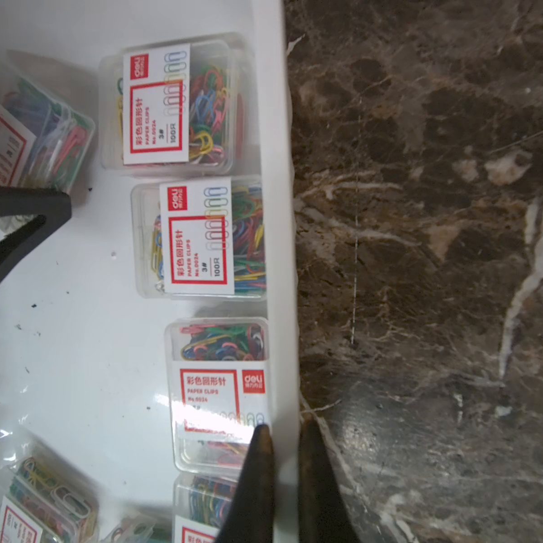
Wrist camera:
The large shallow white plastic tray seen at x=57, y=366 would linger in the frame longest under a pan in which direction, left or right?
Left.
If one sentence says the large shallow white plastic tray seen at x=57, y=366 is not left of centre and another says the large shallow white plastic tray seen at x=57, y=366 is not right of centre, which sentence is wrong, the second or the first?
The first.
